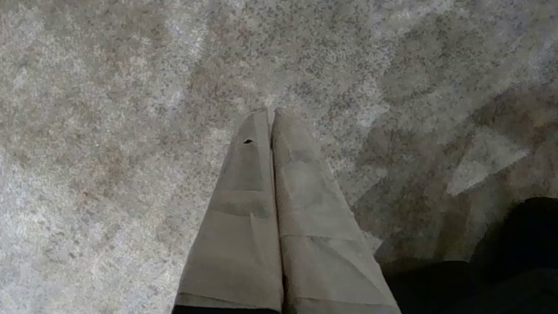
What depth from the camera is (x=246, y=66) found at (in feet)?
1.444

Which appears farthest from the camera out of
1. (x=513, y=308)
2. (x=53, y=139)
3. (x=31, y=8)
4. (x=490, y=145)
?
(x=490, y=145)

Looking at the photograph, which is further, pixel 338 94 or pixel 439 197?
pixel 439 197

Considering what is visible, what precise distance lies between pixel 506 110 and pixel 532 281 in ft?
0.645

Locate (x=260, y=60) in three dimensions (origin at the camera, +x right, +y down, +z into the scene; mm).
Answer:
(-20, -98, 440)

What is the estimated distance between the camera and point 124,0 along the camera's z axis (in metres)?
0.407

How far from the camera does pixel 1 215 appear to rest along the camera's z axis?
1.580 ft

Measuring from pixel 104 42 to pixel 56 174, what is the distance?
16.3 centimetres

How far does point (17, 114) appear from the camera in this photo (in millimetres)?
438

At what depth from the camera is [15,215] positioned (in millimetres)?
483

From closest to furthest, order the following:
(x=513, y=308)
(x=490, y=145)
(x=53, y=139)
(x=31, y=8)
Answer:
(x=513, y=308) → (x=31, y=8) → (x=53, y=139) → (x=490, y=145)

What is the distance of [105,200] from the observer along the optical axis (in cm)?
48.2

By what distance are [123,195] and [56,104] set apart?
12.5 cm

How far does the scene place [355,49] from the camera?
0.443 metres

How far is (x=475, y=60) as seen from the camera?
0.457m

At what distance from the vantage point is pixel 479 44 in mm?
451

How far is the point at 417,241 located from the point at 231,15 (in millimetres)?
335

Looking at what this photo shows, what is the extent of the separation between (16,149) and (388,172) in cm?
41.7

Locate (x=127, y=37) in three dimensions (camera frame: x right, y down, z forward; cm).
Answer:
(-15.4, -12.2, 42.0)

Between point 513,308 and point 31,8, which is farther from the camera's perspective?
point 31,8

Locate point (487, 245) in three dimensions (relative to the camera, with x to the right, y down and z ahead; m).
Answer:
(0.243, 0.104, 0.541)

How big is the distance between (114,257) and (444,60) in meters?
0.432

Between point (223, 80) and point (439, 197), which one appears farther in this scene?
point (439, 197)
